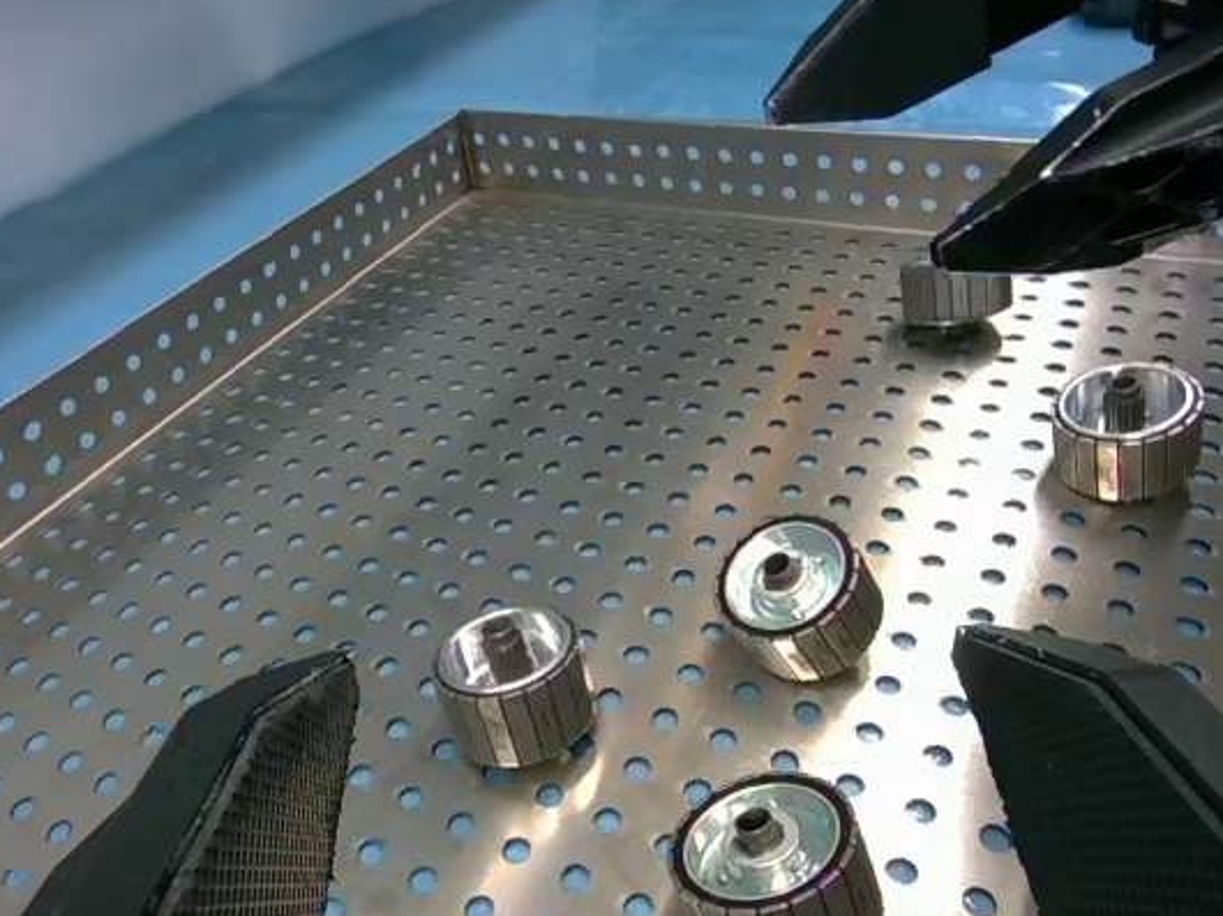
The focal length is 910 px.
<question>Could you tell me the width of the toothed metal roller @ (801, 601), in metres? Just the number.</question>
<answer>0.034</answer>
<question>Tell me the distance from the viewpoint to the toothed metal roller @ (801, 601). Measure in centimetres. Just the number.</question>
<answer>21.1</answer>
